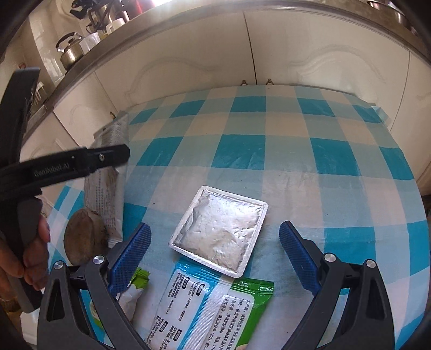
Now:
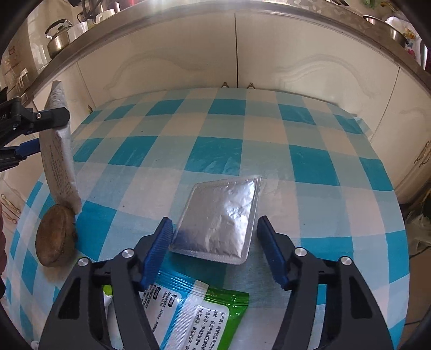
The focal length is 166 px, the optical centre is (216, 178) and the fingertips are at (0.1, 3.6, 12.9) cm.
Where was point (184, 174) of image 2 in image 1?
[211, 171]
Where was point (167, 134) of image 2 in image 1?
[192, 134]
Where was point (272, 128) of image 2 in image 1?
[293, 122]
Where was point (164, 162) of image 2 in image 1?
[191, 161]
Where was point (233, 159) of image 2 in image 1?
[257, 154]
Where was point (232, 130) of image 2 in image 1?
[254, 127]
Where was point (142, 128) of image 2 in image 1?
[167, 130]
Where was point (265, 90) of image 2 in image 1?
[284, 85]
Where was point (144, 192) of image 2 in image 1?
[172, 189]
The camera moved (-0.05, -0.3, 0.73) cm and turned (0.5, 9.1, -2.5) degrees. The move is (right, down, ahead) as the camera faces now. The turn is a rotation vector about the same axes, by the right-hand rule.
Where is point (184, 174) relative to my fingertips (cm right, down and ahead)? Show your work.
Same point in image 1: (211, 171)
Lens distortion: small
Corrected for the turn = (211, 171) rotated by (-0.5, -9.1, 2.5) degrees = (185, 172)
Parallax in y = 172 - 174 = -2 px, too small to triangulate
Depth by eye ≈ 16.0 cm
Right of the camera = (x - centre x) × depth / focal length = (184 - 216) × 16.0 / 166 = -3.1 cm
Down from the camera = (y - centre y) × depth / focal length = (174 - 178) × 16.0 / 166 = -0.4 cm
Offset = (right, down, depth) - fingertips = (-3.1, -0.4, 16.0) - (0.1, 3.6, 12.9) = (-3.2, -4.0, 3.1) cm
Between the fingers? no
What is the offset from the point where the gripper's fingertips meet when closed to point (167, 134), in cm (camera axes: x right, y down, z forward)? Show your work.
Same point in image 1: (192, 134)
Lens distortion: small
Corrected for the turn = (192, 134) rotated by (-0.5, -9.1, 2.5) degrees = (166, 132)
Parallax in y = 132 - 134 = -2 px, too small to triangulate
Depth by eye ≈ 20.4 cm
Right of the camera ≈ -6.4 cm
Down from the camera ≈ -5.6 cm
Offset = (right, down, depth) - fingertips = (-6.4, -5.6, 20.4) - (0.1, 3.6, 12.9) = (-6.5, -9.2, 7.5) cm
Between the fingers? no
